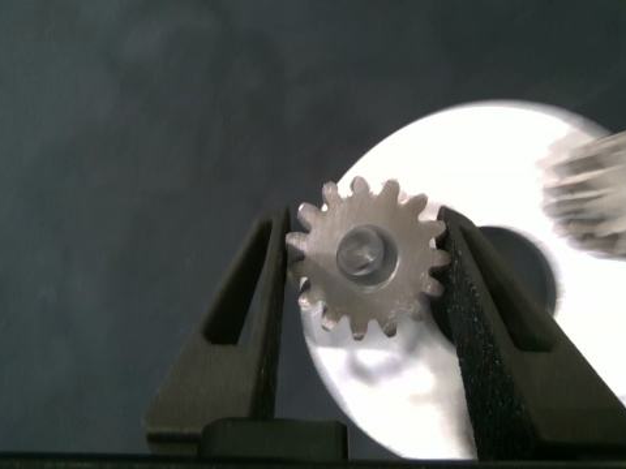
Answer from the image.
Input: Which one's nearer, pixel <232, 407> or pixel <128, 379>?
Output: pixel <232, 407>
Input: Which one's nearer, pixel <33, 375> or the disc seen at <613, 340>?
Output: the disc seen at <613, 340>
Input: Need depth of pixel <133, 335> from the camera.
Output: 169 millimetres
